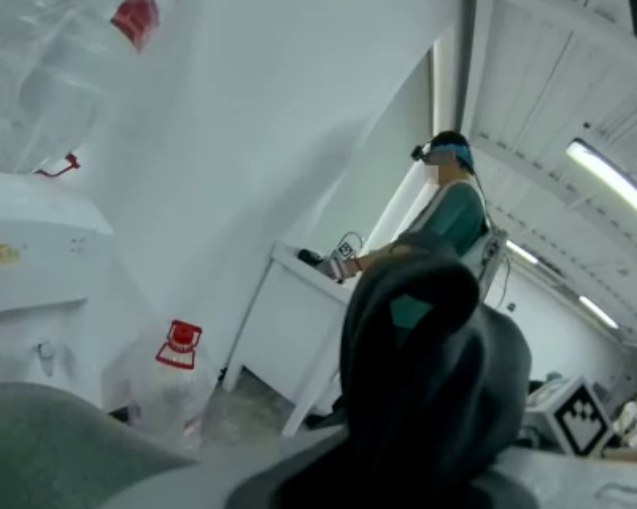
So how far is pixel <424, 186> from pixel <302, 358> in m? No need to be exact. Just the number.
3.9
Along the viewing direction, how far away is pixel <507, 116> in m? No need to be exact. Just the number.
2.1
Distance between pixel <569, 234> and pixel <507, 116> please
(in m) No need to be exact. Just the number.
2.5
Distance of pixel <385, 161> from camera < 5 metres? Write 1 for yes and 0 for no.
1
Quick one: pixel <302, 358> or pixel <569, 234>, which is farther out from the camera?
pixel <569, 234>
